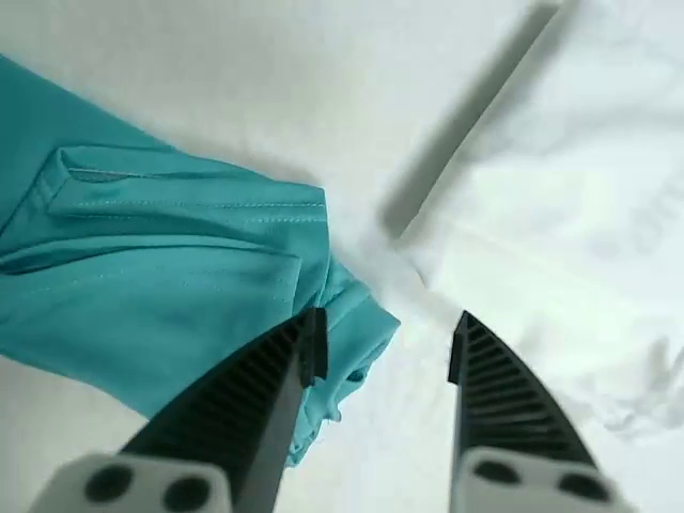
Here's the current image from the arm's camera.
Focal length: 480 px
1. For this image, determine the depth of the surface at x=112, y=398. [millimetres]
220 millimetres
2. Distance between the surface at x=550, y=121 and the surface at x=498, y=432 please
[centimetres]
13.7 centimetres
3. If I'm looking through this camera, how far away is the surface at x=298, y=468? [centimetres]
23.6 centimetres
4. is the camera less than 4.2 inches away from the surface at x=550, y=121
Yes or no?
No
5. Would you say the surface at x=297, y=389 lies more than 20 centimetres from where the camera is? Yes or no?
No
